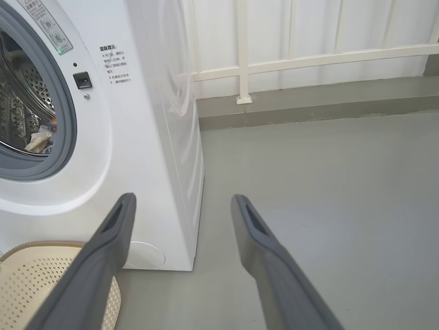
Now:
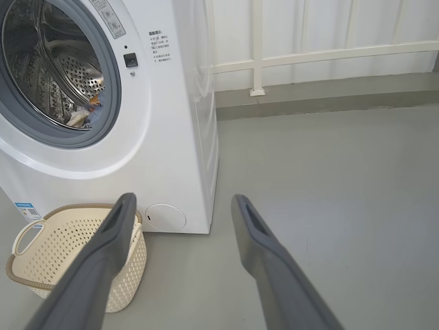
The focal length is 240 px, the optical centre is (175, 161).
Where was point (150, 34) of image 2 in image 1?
[101, 49]
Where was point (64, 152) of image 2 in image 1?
[19, 184]
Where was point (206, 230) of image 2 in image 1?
[188, 267]
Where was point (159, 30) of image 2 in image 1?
[113, 45]
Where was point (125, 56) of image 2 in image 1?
[76, 76]
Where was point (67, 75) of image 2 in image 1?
[32, 88]
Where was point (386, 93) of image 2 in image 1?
[378, 99]
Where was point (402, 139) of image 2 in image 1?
[397, 150]
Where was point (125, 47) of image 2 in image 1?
[74, 65]
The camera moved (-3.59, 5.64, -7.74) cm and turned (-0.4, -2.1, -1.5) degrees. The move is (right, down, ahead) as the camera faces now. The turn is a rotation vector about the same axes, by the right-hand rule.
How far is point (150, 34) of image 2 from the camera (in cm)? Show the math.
Match in image 1: (101, 49)
Lens distortion: small
Without the rotation = (101, 49) rotated by (0.4, 2.1, 1.5) degrees = (113, 46)
Disparity in x = 113 - 150 = -37 px
Pixels from centre = 113 - 175 = -62 px
Depth = (focal length · move right - pixels from centre · move ahead) / disparity = (240 · (-3.59) - (-62) · (-7.74)) / (-37) = (-861.6 - 479.88) / (-37) = -1341.48 / (-37) = 36.3 cm
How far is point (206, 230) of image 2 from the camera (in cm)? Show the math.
Match in image 1: (188, 267)
Lens distortion: small
Without the rotation = (188, 267) rotated by (0.4, 2.1, 1.5) degrees = (194, 266)
Disparity in y = 266 - 230 = 36 px
Pixels from centre = 266 - 161 = 105 px
Depth = (focal length · move down - pixels from centre · move ahead) / disparity = (240 · 5.64 - 105 · (-7.74)) / 36 = (1353.6 - (-812.7)) / 36 = 2166.3 / 36 = 60.2 cm
